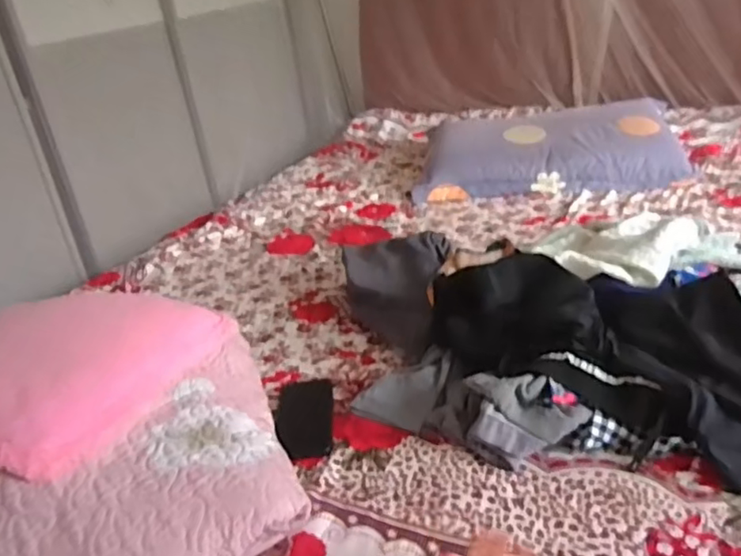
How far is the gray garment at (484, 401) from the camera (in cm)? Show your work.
Edges: (350, 405), (590, 416)
Physical size: about 31.2 cm
Size in the image = sqrt((590 - 350)^2 + (416 - 405)^2) = 240 px
Focal length: about 600 px
Distance from the camera = focal length * physical size / size in the image = 600 * 31.2 / 240 = 78.0 cm
